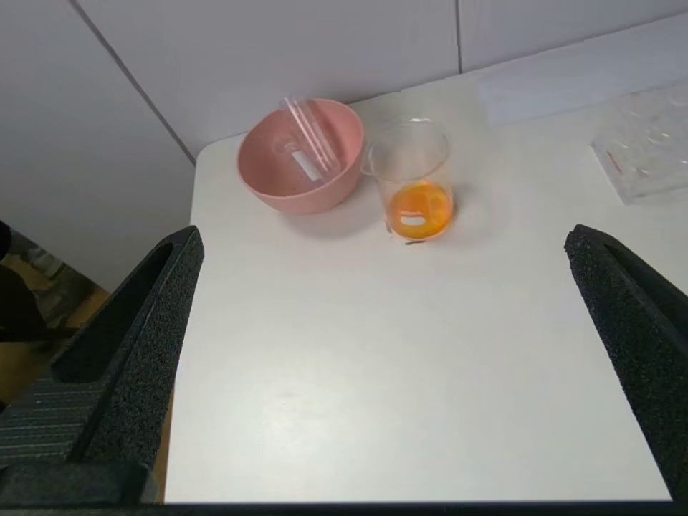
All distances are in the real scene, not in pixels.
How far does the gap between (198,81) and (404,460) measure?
0.501m

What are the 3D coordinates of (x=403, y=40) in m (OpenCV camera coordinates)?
(0.074, -0.272, 0.572)

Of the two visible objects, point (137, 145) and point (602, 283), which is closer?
point (602, 283)

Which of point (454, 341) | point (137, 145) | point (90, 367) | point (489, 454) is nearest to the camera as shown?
point (90, 367)

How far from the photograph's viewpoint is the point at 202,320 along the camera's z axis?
52.8 cm

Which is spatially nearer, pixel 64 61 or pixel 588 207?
pixel 588 207

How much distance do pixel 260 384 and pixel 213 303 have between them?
121mm

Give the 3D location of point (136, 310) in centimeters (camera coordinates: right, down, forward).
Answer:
(-4.1, 1.0, 9.1)

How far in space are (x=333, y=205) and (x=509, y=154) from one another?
0.698 ft

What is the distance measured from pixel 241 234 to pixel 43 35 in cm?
31.1

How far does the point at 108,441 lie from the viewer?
73 mm

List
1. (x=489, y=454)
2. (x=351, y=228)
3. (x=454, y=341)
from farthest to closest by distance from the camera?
(x=351, y=228)
(x=454, y=341)
(x=489, y=454)

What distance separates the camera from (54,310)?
1.528m

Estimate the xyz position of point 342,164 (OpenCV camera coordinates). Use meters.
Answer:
(-0.002, -0.116, 0.573)

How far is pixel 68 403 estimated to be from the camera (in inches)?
2.79

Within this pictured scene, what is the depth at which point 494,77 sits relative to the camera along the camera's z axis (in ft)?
1.943

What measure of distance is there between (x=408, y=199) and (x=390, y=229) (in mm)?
76

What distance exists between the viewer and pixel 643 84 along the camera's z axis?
0.527 m

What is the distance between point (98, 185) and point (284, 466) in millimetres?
558

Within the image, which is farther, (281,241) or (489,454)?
(281,241)

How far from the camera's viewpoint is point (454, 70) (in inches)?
24.30

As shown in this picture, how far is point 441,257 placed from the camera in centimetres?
48.9

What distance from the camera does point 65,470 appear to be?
6.2 centimetres
